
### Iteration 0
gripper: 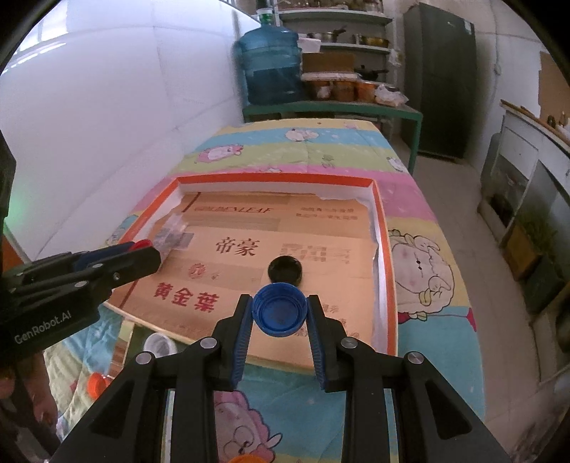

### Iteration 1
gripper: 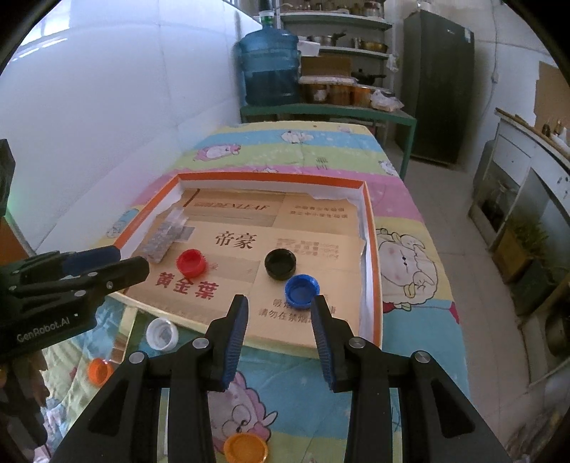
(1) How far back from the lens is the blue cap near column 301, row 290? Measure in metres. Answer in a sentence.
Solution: Relative to the camera, the blue cap near column 301, row 290 sits at a depth of 0.191 m.
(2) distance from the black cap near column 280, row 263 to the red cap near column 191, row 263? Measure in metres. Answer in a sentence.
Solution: The 3D distance between the black cap near column 280, row 263 and the red cap near column 191, row 263 comes to 0.096 m.
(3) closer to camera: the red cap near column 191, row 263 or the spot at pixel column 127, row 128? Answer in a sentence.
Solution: Looking at the red cap near column 191, row 263 and the spot at pixel column 127, row 128, the camera sits closer to the red cap near column 191, row 263.
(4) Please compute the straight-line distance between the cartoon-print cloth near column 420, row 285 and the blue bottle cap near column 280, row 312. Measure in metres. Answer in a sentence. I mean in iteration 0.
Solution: From the cartoon-print cloth near column 420, row 285 to the blue bottle cap near column 280, row 312 it is 0.148 m.
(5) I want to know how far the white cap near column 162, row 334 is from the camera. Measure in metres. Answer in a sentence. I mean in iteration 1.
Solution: From where the picture was taken, the white cap near column 162, row 334 is about 0.166 m away.
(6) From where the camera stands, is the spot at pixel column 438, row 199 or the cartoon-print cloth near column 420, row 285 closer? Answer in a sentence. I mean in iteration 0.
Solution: Checking the spot at pixel column 438, row 199 against the cartoon-print cloth near column 420, row 285, the one with less depth is the cartoon-print cloth near column 420, row 285.
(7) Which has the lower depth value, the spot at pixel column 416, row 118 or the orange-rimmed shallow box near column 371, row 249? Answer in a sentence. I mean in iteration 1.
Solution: Between the orange-rimmed shallow box near column 371, row 249 and the spot at pixel column 416, row 118, the nearer to the camera turns out to be the orange-rimmed shallow box near column 371, row 249.
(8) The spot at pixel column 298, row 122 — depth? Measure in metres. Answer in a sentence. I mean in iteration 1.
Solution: The spot at pixel column 298, row 122 sits 0.631 m from the camera.
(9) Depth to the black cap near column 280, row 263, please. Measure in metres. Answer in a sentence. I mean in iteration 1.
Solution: The z-distance from the camera to the black cap near column 280, row 263 is 0.210 m.
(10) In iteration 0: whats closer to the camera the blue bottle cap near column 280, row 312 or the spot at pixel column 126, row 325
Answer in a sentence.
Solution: Comparing how far the blue bottle cap near column 280, row 312 and the spot at pixel column 126, row 325 are from the camera, the nearer is the blue bottle cap near column 280, row 312.
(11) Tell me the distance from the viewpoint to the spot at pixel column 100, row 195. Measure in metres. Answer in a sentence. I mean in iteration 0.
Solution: The distance from the camera to the spot at pixel column 100, row 195 is 0.273 m.
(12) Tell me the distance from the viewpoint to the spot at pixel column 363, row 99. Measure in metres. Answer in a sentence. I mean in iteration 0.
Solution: The spot at pixel column 363, row 99 appears at a camera distance of 0.789 m.
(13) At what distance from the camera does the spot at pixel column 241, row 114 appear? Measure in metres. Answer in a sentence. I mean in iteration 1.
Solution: The spot at pixel column 241, row 114 appears at a camera distance of 0.875 m.
